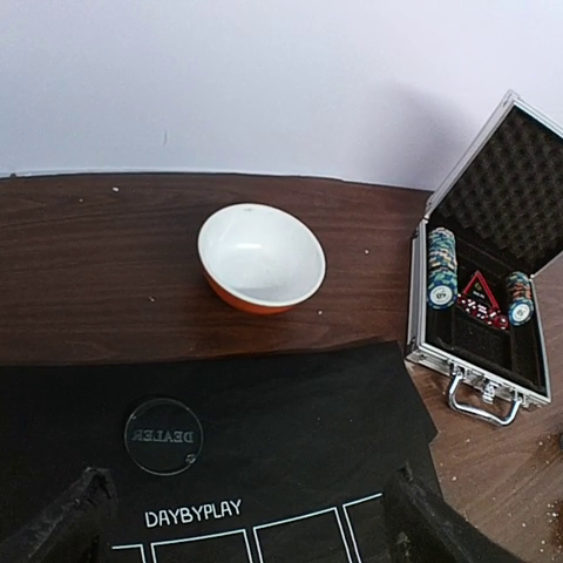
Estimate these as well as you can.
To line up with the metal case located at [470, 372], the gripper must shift right.
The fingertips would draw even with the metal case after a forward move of 234 millimetres.
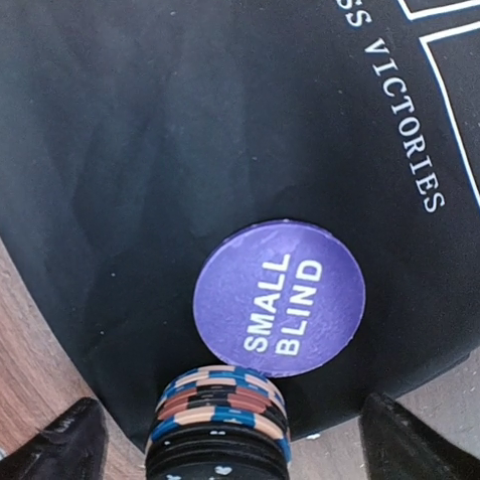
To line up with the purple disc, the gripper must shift right.
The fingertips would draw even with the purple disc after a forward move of 10 millimetres.
